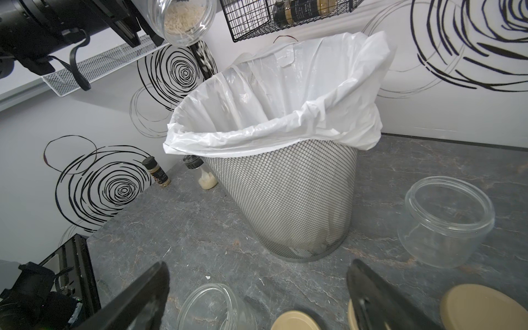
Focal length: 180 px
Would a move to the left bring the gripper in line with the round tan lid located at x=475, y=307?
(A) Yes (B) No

(B) No

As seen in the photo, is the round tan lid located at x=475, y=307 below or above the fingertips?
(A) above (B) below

(B) below

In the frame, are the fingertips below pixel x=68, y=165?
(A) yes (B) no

(A) yes

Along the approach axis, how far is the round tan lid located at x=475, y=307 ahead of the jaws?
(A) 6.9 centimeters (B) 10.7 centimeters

(A) 6.9 centimeters

